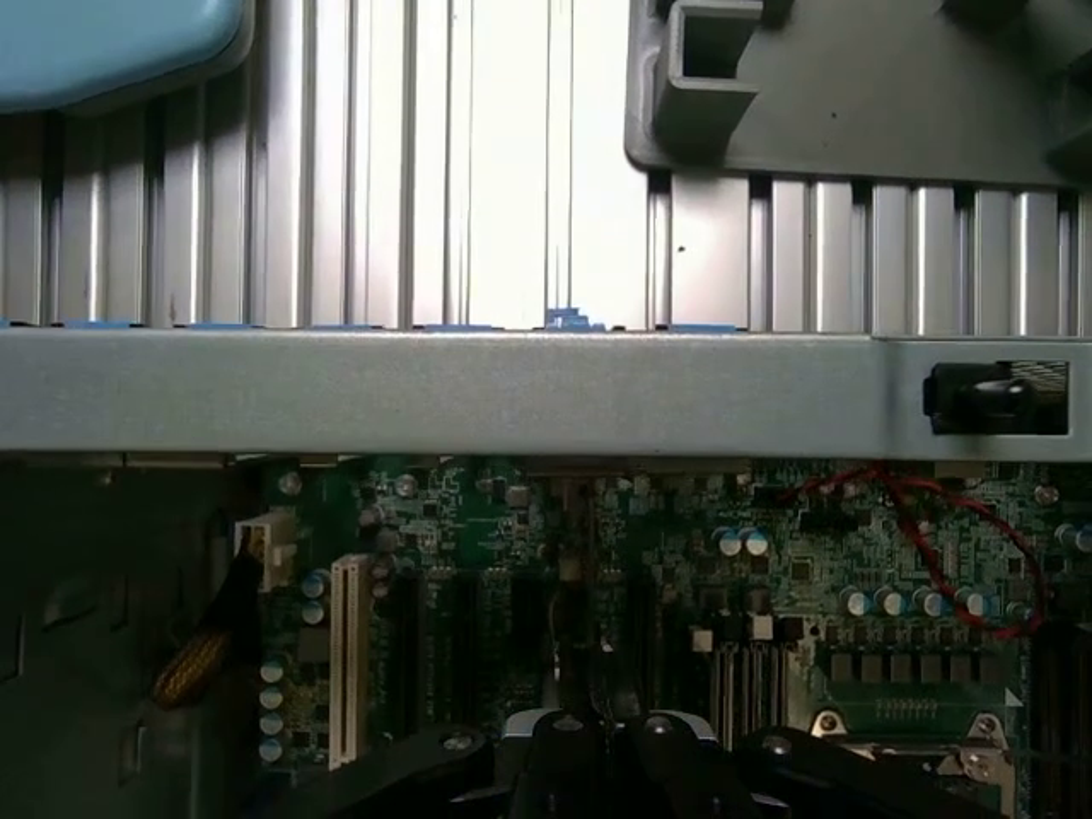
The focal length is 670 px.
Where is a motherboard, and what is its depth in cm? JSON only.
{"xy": [430, 587], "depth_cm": 23.9}
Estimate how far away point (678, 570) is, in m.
0.239
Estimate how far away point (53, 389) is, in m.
0.089
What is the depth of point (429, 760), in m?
0.096
